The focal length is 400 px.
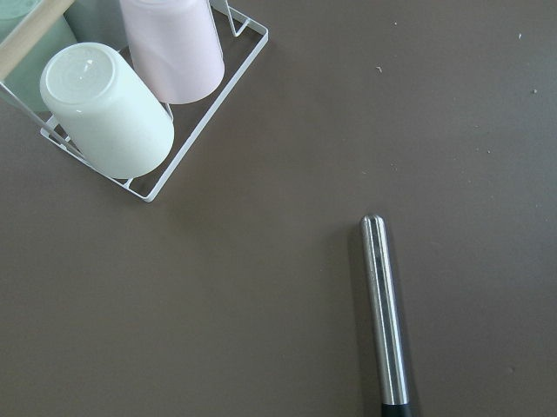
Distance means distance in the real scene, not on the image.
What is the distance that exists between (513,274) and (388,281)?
0.134m

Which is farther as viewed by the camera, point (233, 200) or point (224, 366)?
point (233, 200)

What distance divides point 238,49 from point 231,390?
1.152ft

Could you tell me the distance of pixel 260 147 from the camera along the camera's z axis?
0.423 metres

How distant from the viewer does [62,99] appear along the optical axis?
255 millimetres

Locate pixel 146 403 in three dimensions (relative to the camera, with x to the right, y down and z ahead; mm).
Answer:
(-119, 173, 363)

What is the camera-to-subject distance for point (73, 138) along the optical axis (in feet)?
0.937

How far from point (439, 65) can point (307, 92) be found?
0.506 feet

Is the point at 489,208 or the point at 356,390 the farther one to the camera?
the point at 489,208

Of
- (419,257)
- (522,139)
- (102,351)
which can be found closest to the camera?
(102,351)

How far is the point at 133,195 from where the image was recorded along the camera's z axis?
406mm

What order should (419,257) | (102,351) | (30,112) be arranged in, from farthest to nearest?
1. (419,257)
2. (102,351)
3. (30,112)

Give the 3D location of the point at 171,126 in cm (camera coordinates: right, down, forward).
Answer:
(-8.7, -6.9, 33.0)

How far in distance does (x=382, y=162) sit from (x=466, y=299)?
0.159 metres

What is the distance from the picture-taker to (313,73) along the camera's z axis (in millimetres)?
445

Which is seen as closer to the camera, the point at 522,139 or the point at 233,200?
the point at 233,200

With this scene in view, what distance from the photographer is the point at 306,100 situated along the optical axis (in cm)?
43.7

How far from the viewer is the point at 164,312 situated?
0.381 meters

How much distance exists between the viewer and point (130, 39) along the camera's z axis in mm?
297

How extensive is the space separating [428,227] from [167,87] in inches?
11.06

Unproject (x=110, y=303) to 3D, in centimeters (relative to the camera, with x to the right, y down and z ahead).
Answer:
(-15.8, 8.8, 38.1)

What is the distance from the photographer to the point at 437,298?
1.297 feet

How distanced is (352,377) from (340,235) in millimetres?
133
